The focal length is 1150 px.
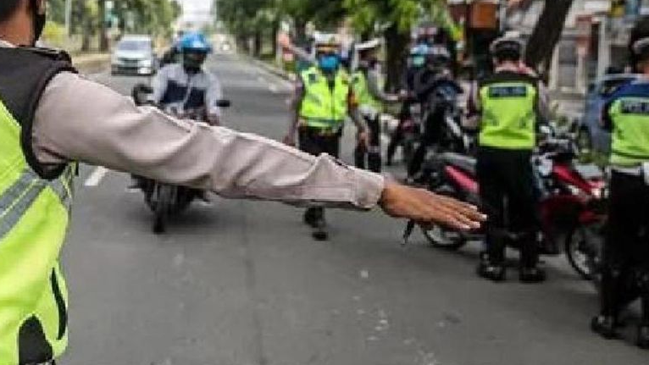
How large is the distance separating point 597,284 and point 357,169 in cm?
657

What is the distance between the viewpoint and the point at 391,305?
748 cm

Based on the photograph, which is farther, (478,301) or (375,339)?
(478,301)

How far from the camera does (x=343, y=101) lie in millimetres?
10187

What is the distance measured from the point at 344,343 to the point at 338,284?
1681 mm

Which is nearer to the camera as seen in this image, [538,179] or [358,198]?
[358,198]

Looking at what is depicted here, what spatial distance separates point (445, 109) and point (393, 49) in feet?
49.7

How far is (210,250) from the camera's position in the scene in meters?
9.13

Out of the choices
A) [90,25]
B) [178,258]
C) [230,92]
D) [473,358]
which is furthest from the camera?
[90,25]

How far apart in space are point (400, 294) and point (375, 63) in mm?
7829

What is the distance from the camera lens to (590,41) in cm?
3939

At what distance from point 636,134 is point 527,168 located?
5.64ft

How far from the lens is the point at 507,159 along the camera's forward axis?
832cm

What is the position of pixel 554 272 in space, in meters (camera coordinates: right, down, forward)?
(1.80, 0.70, 9.16)

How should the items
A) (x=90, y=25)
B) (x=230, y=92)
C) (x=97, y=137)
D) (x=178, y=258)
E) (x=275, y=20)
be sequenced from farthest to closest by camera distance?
1. (x=90, y=25)
2. (x=275, y=20)
3. (x=230, y=92)
4. (x=178, y=258)
5. (x=97, y=137)

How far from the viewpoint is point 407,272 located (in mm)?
8713

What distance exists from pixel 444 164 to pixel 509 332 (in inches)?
119

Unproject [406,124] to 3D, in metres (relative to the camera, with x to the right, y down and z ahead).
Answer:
(1.09, -0.78, 15.50)

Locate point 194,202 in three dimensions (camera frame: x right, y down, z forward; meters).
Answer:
(-1.28, 0.20, 11.35)

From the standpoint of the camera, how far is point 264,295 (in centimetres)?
751

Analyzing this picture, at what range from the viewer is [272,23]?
6828 centimetres

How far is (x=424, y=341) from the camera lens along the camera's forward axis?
655 centimetres

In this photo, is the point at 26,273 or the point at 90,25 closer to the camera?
the point at 26,273
